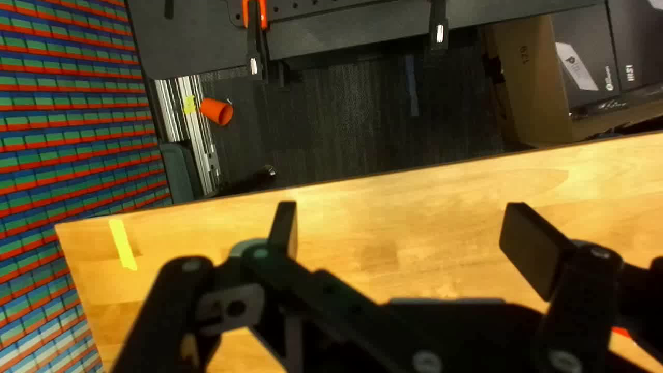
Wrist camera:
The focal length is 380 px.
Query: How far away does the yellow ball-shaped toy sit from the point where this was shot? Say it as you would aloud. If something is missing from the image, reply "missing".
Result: missing
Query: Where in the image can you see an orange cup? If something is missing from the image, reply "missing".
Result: [217, 111]
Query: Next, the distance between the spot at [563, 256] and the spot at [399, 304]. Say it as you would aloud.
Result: sixty-four millimetres
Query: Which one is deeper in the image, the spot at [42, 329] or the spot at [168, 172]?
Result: the spot at [168, 172]
